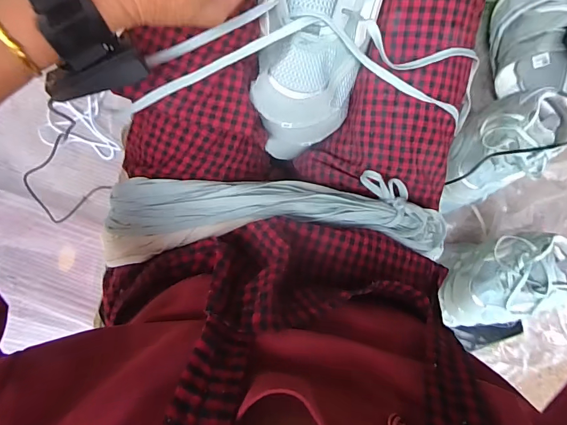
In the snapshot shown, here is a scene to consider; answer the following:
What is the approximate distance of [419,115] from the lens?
37.2 centimetres

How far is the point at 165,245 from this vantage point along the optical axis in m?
0.37

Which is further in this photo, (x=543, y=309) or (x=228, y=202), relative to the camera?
(x=543, y=309)

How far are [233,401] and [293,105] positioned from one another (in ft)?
0.86

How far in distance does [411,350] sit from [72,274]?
0.68m

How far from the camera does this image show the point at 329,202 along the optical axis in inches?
14.30

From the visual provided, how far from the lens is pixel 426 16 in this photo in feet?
1.14

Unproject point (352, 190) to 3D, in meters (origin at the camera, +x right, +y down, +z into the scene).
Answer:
(0.071, -0.023, 0.402)

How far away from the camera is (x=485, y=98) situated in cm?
81.0

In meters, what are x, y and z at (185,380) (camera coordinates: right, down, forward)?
(-0.053, 0.091, 0.210)

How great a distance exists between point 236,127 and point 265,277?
0.497 ft

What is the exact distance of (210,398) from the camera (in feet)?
0.66

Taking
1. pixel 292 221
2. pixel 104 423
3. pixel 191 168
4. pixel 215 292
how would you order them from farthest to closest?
pixel 191 168, pixel 292 221, pixel 215 292, pixel 104 423

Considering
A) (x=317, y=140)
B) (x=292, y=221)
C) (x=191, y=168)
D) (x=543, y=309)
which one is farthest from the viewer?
(x=543, y=309)

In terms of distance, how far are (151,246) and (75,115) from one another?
0.47 meters

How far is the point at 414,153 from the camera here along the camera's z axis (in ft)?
1.26

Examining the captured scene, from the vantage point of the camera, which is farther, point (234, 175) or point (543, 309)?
point (543, 309)

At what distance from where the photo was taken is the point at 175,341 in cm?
23.4

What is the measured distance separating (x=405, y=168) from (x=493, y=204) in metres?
0.51

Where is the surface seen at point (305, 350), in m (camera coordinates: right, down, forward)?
(0.014, 0.088, 0.249)

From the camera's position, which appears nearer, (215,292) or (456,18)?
(215,292)

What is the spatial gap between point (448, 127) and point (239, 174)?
8.44 inches

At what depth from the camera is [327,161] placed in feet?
1.36
